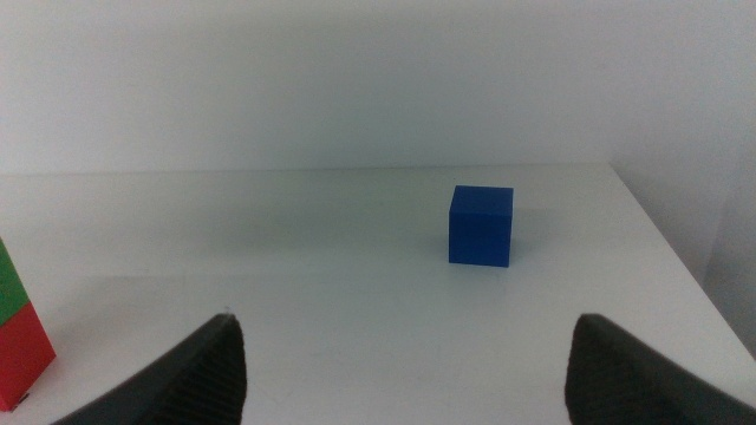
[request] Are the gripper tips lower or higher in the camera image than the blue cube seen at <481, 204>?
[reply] lower
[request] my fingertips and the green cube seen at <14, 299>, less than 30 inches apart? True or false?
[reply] true
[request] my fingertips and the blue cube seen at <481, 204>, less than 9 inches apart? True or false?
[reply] false
